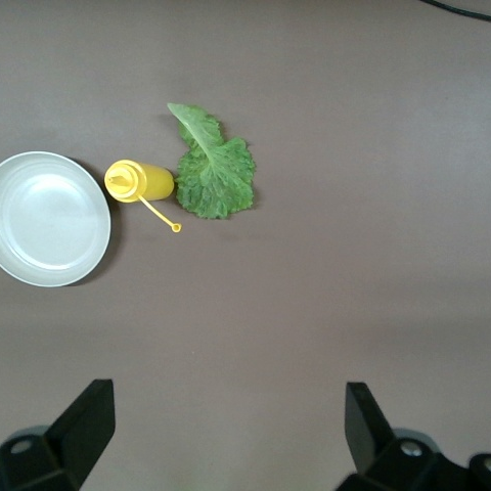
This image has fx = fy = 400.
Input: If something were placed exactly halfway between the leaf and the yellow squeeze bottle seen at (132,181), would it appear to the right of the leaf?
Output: No
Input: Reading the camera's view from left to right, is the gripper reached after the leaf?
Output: Yes
